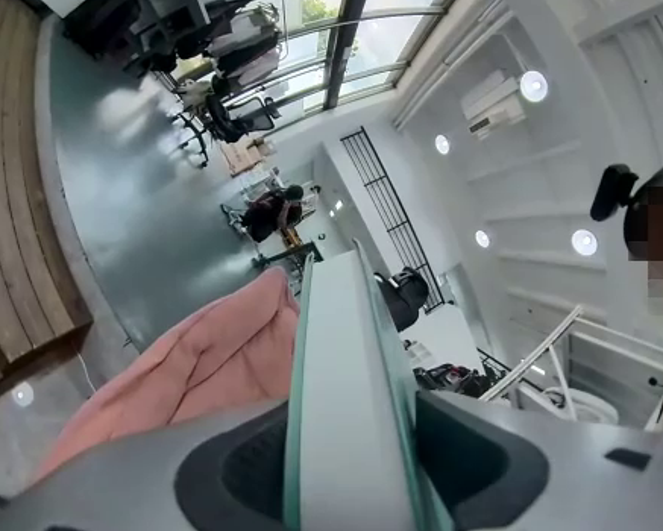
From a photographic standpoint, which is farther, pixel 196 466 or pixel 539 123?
pixel 539 123

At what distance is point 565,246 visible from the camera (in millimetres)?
3140

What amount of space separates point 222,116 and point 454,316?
22.914ft

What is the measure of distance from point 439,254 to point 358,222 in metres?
2.63

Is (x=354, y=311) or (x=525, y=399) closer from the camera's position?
(x=354, y=311)

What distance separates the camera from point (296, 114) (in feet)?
15.54

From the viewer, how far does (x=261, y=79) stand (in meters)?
2.50

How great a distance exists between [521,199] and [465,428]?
5.57 metres

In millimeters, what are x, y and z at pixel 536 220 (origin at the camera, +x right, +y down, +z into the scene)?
(4163, -1010, 3614)

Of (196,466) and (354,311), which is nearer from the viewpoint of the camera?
(196,466)

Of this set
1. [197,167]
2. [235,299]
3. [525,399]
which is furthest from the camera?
[197,167]

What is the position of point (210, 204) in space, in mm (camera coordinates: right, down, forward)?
(-1378, -700, 2472)

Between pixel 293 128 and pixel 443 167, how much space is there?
4047 millimetres

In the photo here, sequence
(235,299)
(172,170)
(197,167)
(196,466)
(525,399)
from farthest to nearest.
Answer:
(197,167) > (172,170) > (525,399) > (235,299) > (196,466)

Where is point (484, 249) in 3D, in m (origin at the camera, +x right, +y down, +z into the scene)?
(4.267, -0.505, 5.583)

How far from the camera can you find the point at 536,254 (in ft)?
12.78

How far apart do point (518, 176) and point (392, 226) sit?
356.5cm

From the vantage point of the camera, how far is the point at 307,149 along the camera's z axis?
5.95 m

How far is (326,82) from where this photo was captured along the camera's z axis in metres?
4.00

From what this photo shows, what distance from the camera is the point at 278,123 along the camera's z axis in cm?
470.7

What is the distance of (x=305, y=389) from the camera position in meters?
0.08

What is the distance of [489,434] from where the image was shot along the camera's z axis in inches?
1.75

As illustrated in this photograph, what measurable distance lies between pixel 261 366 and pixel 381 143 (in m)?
7.01
